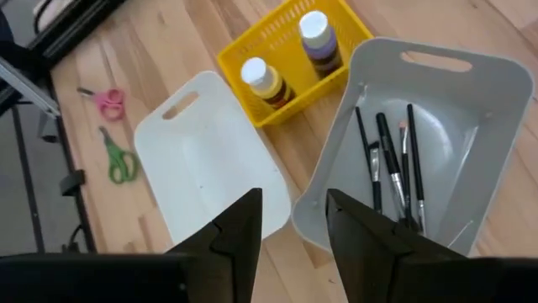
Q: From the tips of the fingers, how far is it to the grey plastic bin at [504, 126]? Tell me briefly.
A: The distance separating the grey plastic bin at [504, 126] from the fingertips is 21.9 cm.
